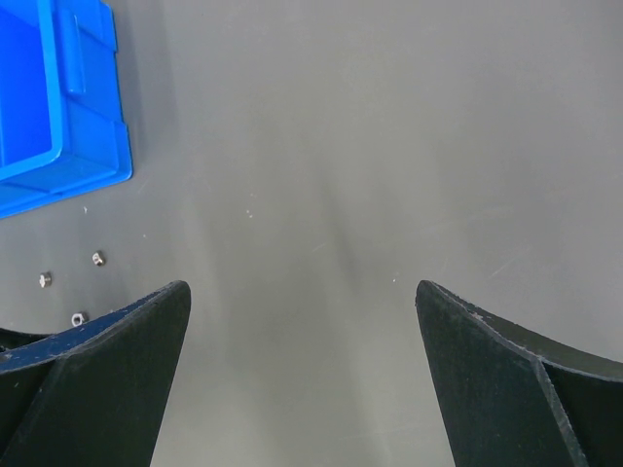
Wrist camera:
- The spot at pixel column 524, row 100 and the spot at pixel column 386, row 267: distance, in mm?
= 158
- distance from camera to the spot at pixel column 172, row 37, in mm?
= 368
- Distance, the spot at pixel column 65, row 83 to the spot at pixel column 349, row 321, in mm?
= 296
- Please give distance of the spot at pixel column 172, row 37 from the spot at pixel column 421, row 448. (Unit: mm)
= 420
- What is the distance between the camera and the spot at pixel column 65, row 83, in mm?
= 303
- Compute the depth of the spot at pixel column 524, row 100 in camera coordinates. (Unit: mm)
= 275
- depth of the spot at pixel column 421, row 448
(Unit: mm)
= 277
- Less than 600 mm from the camera: is that where the spot at pixel column 520, row 230 is? Answer yes or no.
= Yes.
